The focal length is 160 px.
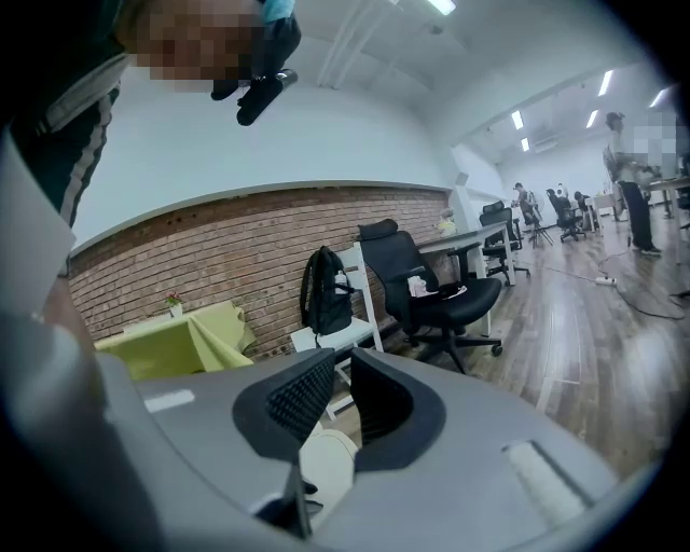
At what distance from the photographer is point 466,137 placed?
5.548ft

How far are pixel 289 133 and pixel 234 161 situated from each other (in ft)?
1.646

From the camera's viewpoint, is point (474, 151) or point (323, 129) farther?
point (474, 151)

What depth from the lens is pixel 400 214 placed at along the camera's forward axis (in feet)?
5.440

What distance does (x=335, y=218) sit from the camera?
1301mm

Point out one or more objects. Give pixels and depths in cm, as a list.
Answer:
- brick wall [205, 259]: 85.2 cm

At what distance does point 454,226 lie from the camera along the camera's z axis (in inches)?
56.43

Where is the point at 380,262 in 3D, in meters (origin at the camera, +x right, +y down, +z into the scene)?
(0.231, -0.056, 1.114)

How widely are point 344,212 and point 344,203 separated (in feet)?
0.306

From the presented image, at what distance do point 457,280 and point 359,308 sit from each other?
1679 millimetres

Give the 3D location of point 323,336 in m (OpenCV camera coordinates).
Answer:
(-0.119, 0.347, 0.809)

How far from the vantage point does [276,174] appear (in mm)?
978

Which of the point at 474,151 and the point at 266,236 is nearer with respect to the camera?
the point at 266,236

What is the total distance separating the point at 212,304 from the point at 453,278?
2.597 m

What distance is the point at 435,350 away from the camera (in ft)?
2.794

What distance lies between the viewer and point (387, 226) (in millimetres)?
1283

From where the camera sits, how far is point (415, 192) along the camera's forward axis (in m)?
1.832

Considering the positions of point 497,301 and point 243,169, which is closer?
point 243,169
